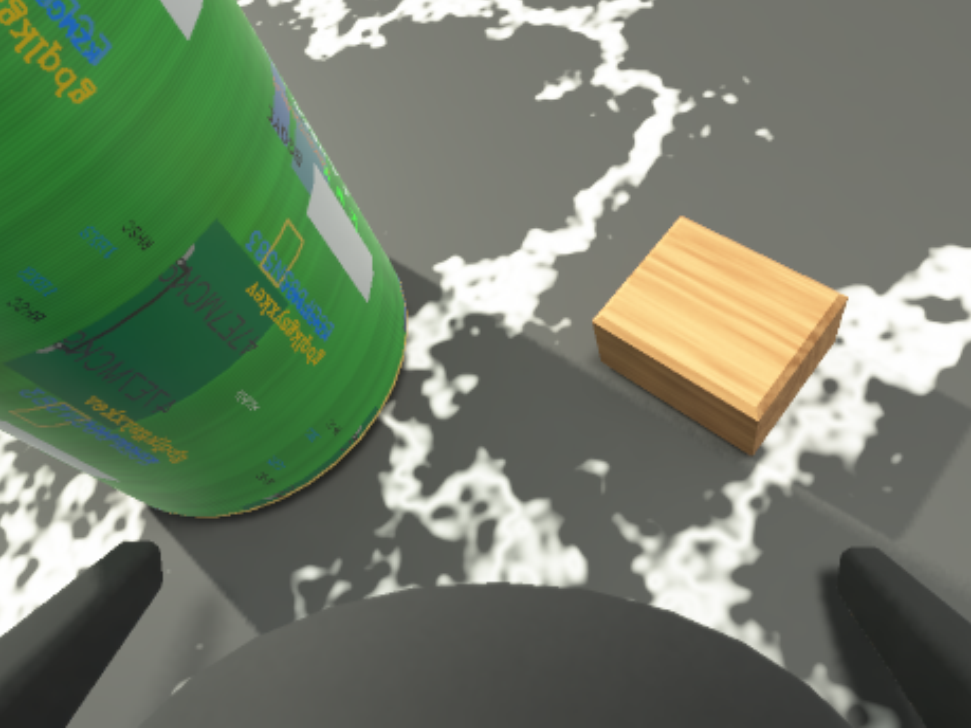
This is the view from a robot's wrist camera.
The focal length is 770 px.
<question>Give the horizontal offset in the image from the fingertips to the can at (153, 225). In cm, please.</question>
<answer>Left 4.2 cm.</answer>
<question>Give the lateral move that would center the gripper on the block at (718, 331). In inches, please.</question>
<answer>Right 1.5 in.</answer>
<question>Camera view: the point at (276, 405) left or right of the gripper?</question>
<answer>Left.</answer>
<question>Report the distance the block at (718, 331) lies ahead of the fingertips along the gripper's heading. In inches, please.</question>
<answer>About 0.9 in.</answer>
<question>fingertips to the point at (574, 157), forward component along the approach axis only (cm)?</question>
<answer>About 8.3 cm.</answer>
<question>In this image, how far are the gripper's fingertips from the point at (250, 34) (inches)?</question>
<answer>About 3.4 in.</answer>
